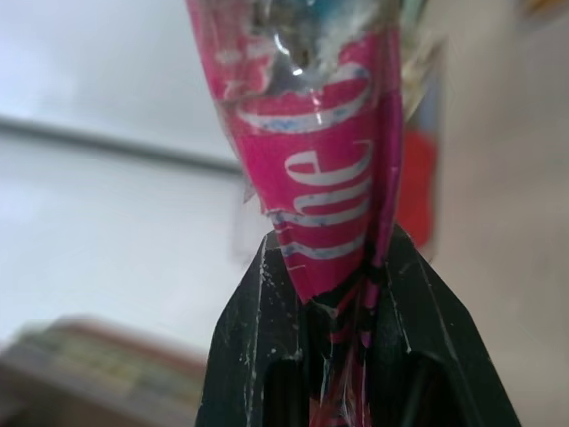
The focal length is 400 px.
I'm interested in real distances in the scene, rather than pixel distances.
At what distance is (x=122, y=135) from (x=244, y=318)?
834 mm

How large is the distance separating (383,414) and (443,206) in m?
0.424

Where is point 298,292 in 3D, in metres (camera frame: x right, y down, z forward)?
(0.002, 0.013, 0.063)

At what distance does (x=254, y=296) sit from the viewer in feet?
0.209

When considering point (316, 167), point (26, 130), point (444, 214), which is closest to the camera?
point (316, 167)

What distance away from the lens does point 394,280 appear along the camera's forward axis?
0.065m

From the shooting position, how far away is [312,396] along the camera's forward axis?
0.224ft

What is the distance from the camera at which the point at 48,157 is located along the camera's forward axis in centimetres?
77.1

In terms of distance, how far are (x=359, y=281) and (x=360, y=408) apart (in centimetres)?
2.5

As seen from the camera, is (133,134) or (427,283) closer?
(427,283)

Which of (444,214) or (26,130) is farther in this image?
(26,130)

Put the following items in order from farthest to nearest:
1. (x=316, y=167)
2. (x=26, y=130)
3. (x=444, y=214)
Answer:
(x=26, y=130) > (x=444, y=214) > (x=316, y=167)

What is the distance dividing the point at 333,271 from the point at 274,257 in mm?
13

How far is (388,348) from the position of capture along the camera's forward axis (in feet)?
0.201

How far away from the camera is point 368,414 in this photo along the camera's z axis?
0.070 metres

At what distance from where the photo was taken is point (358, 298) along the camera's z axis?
0.065 m

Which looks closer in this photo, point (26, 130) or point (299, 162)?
point (299, 162)

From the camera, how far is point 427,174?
1.561 ft

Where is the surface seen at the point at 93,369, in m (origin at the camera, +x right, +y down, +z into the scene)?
(-0.147, 0.120, 0.304)

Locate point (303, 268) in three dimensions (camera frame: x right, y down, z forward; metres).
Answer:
(0.003, 0.008, 0.060)

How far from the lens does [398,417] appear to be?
6.1cm

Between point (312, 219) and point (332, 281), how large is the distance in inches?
0.43
